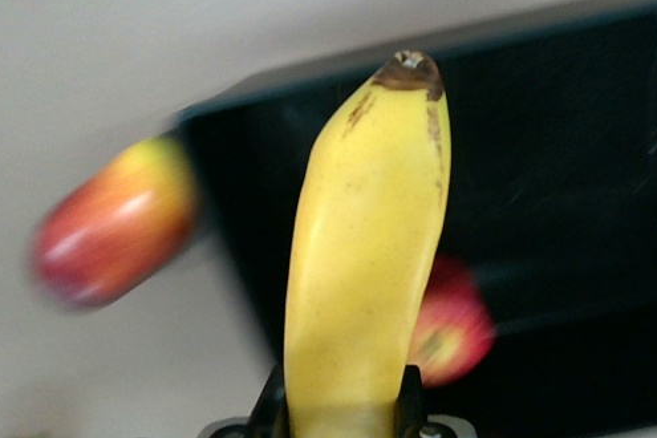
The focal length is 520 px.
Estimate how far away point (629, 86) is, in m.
0.31
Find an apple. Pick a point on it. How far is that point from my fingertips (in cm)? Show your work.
Where the fingertips would meet: pixel (346, 395), depth ≈ 16.4 cm
Apple: pixel (458, 329), depth ≈ 29.9 cm
Ahead = object depth - fingertip depth = 29.9 - 16.4 = 13.5 cm
Right of the fingertips ≈ 5.7 cm
Down from the fingertips ≈ 1.3 cm
Distance = sqrt(ahead^2 + right^2 + down^2) = sqrt(13.5^2 + 5.7^2 + 1.3^2) = 14.7 cm
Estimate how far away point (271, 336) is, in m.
0.27
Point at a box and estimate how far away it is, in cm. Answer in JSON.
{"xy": [615, 141], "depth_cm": 32.1}
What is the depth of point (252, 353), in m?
0.38
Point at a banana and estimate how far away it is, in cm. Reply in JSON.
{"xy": [366, 248], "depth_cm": 13.5}
